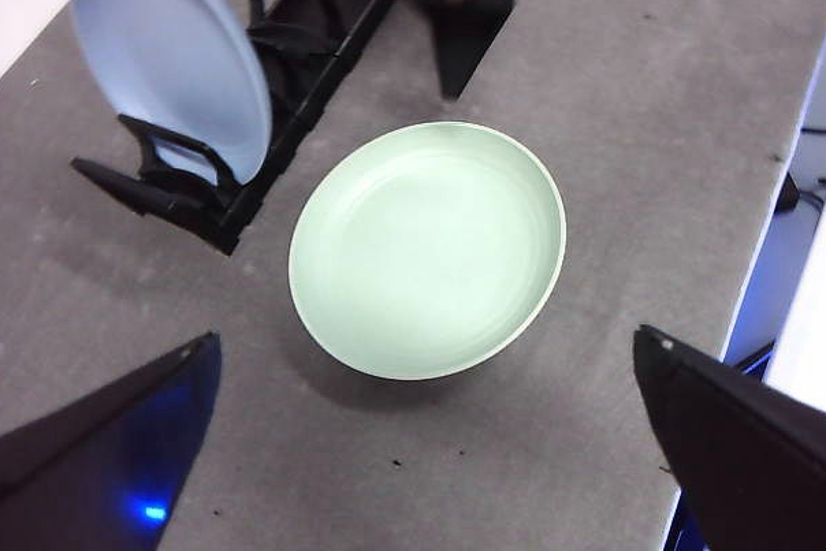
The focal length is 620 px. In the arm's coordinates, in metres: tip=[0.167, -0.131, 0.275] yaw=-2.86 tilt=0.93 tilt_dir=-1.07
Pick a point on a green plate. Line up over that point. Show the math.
Green plate: at (425, 250)
Going straight down, the gripper lands at: (570, 506)
Gap right in the image ~ -0.081 m
Gap up in the image ~ 0.172 m
Image right, in the arm's axes = (cos(yaw), sin(yaw)) = (cos(-2.86), sin(-2.86)) = (-0.961, -0.278)
Image up, in the arm's axes = (-sin(yaw), cos(yaw)) = (0.278, -0.961)
Move = gap right * image right + gap up * image up = -0.081 * (-0.961, -0.278) + 0.172 * (0.278, -0.961) = (0.126, -0.143) m
New position = tip + move = (0.167, -0.131) + (0.126, -0.143) = (0.293, -0.274) m
Length of the move = sqrt(0.126**2 + (-0.143)**2) = 0.191 m
Already lined up (within 0.02 m)? 0.191 >= 0.02, so no
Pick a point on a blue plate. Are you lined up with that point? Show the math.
Blue plate: at (166, 51)
Going straight down, the gripper lands at: (570, 506)
Gap right in the image ~ -0.259 m
Gap up in the image ~ 0.325 m
Image right, in the arm's axes = (cos(yaw), sin(yaw)) = (cos(-2.86), sin(-2.86)) = (-0.961, -0.278)
Image up, in the arm's axes = (-sin(yaw), cos(yaw)) = (0.278, -0.961)
Move = gap right * image right + gap up * image up = -0.259 * (-0.961, -0.278) + 0.325 * (0.278, -0.961) = (0.339, -0.240) m
New position = tip + move = (0.167, -0.131) + (0.339, -0.240) = (0.506, -0.371) m
Length of the move = sqrt(0.339**2 + (-0.240)**2) = 0.415 m
Lined up (within 0.02 m)? 0.415 >= 0.02, so no
